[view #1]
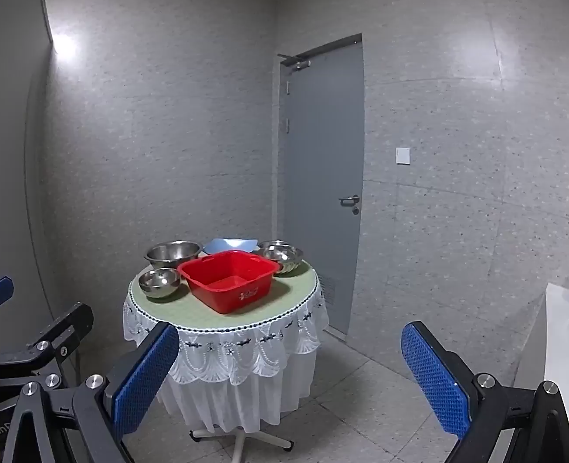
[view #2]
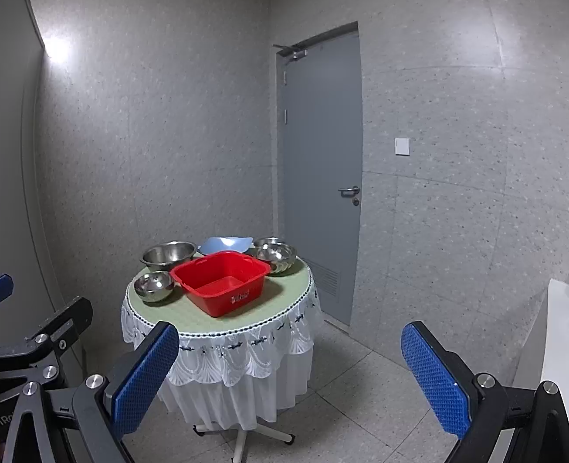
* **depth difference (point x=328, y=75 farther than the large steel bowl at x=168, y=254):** 32.1 inches.
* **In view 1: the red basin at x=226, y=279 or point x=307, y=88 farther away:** Point x=307, y=88.
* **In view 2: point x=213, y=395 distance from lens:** 23.9 inches.
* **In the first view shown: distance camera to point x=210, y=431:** 25.4 inches.
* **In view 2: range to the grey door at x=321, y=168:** 78.6 inches.
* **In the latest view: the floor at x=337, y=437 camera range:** 42.6 inches.
